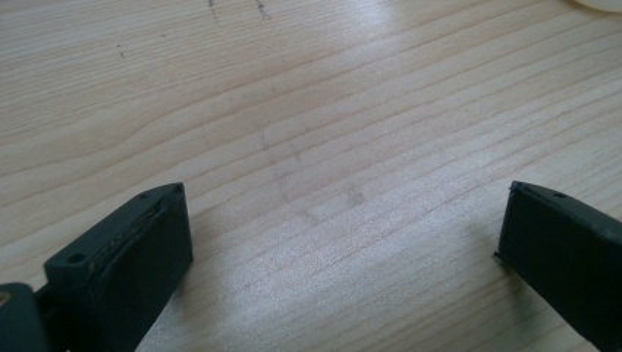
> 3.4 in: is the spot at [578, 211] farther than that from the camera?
No.
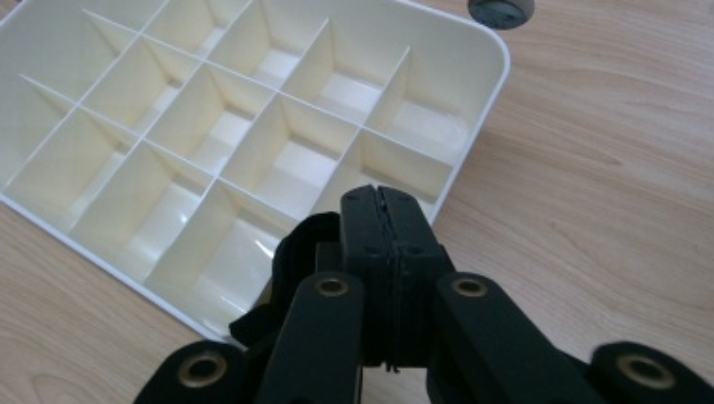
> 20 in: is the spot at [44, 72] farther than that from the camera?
No.
